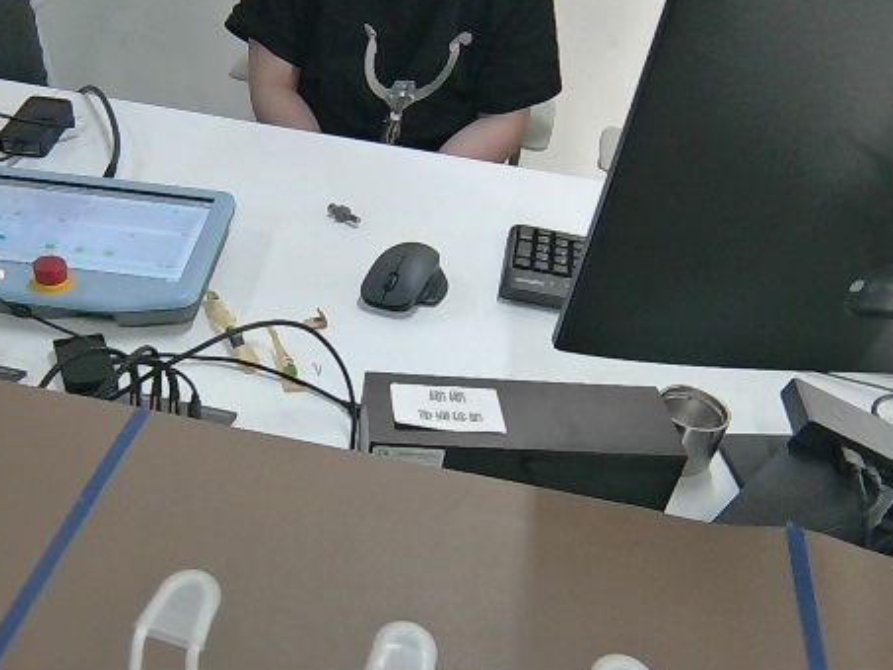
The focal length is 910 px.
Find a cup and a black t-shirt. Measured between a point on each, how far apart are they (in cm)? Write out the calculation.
Cup: pixel (698, 414), depth: about 72.3 cm
Black t-shirt: pixel (308, 2), depth: about 143.8 cm
Difference in the image plane: about 73.6 cm
Depth difference = 143.8 - 72.3 = 71.5 cm
Straight-line distance = sqrt(difference in the image plane^2 + depth difference^2) = sqrt(73.6^2 + 71.5^2) = 102.6 cm
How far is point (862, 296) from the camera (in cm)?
57.6
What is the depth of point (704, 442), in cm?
69.6
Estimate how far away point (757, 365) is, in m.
0.616
